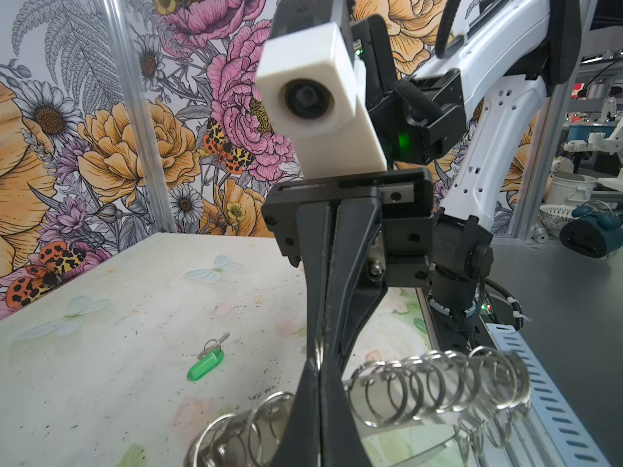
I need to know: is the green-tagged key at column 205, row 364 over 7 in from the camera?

Yes.

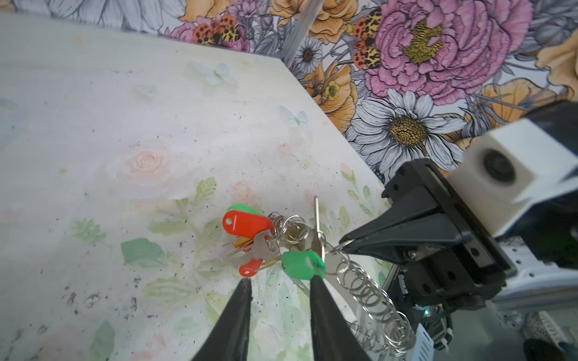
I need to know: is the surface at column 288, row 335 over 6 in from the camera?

Yes.

